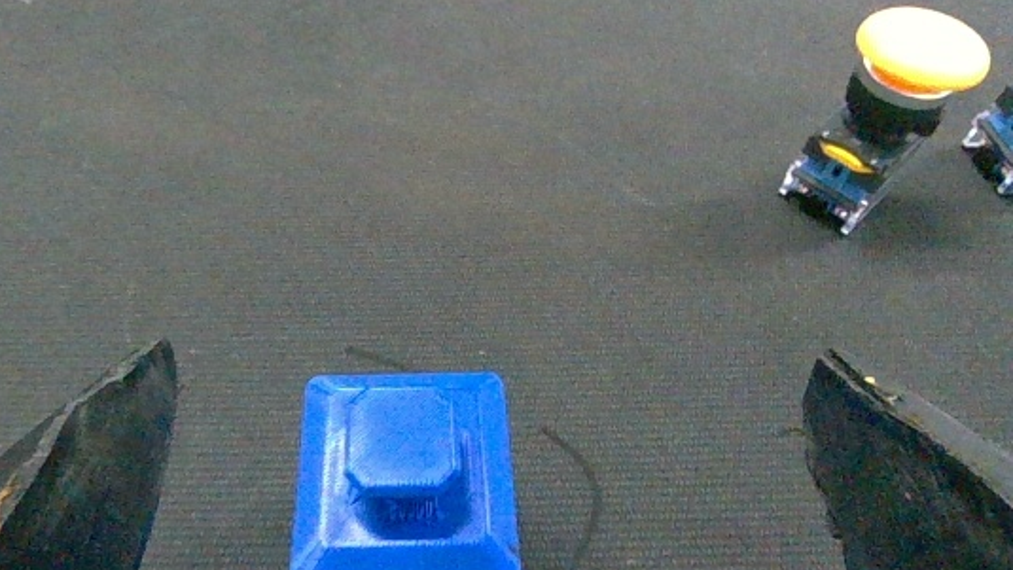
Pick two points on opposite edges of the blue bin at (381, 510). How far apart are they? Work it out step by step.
Actual size ≈ 4.2 cm
Endpoints: (298, 510), (514, 510)
Apparent size = 514 - 298 = 216 px
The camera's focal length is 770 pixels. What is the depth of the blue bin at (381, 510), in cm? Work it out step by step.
Depth = focal length · actual size / apparent size = 770 · 4.2 / 216 = 15.0 cm
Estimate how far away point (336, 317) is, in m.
0.268
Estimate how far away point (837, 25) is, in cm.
38.5
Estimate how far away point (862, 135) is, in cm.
26.7
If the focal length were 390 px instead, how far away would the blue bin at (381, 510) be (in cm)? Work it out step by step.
Depth = focal length · actual size / apparent size = 390 · 4.2 / 216 = 7.6 cm
